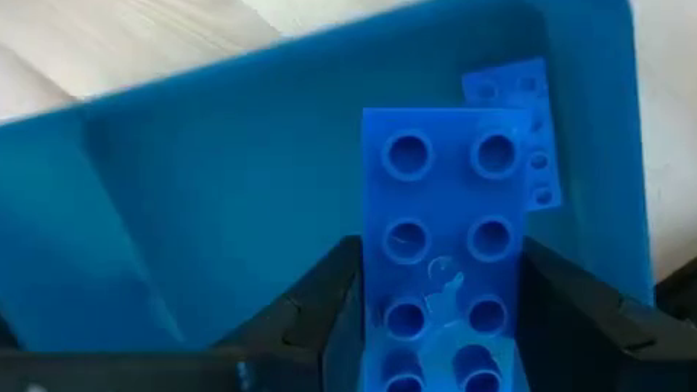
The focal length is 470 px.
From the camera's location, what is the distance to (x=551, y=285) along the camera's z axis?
76mm

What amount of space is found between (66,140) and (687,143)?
295 mm

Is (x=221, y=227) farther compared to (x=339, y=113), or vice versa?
(x=221, y=227)

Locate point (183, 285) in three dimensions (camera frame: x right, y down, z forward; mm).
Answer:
(-95, 51, 282)

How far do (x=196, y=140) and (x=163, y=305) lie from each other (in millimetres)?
110

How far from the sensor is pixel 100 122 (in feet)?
0.82

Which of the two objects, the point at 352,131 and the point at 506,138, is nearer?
the point at 506,138

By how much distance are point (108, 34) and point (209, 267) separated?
0.430ft

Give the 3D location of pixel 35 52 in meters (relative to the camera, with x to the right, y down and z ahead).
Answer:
(-0.155, -0.071, 0.241)

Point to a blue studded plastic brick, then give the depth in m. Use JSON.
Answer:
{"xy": [446, 257], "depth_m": 0.090}

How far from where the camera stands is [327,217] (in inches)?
9.66

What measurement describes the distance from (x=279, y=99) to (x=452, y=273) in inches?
6.08

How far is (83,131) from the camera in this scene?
0.829 ft

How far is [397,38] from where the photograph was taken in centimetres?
19.9

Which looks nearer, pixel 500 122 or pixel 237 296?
pixel 500 122

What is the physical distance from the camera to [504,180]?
0.284ft

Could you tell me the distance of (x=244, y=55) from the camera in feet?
0.71

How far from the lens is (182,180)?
254 mm
